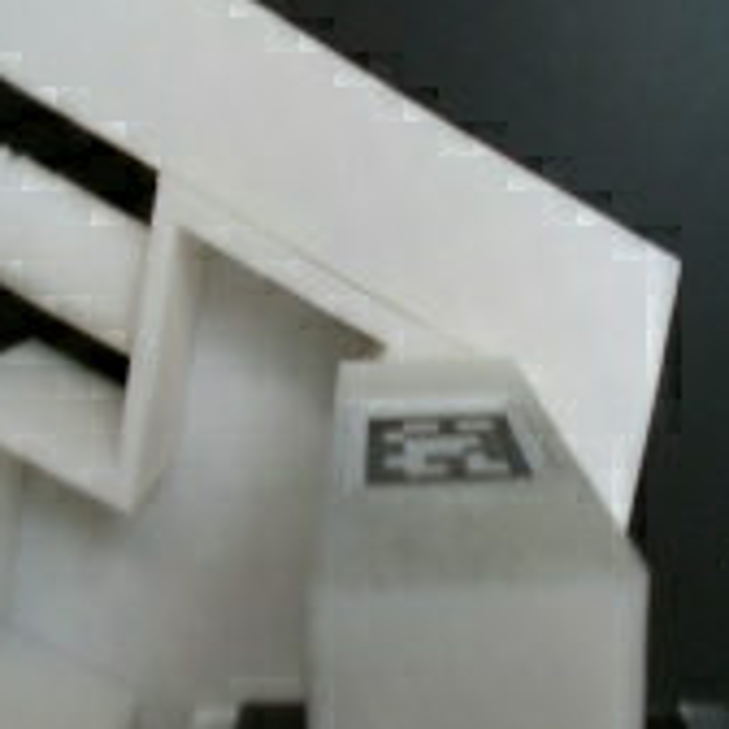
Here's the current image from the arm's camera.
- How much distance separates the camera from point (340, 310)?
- approximately 126 mm
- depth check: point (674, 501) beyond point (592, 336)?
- yes
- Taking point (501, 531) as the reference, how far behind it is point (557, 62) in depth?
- approximately 80 mm
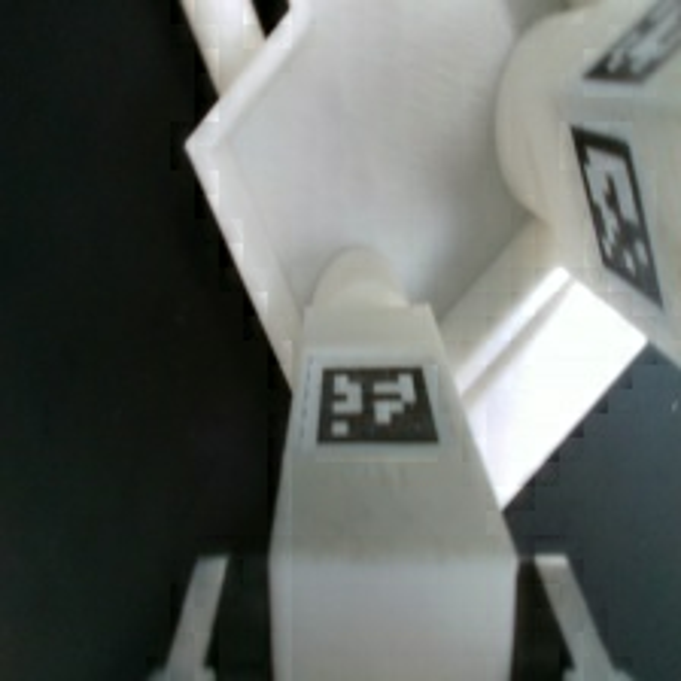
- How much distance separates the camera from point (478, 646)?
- approximately 61 mm
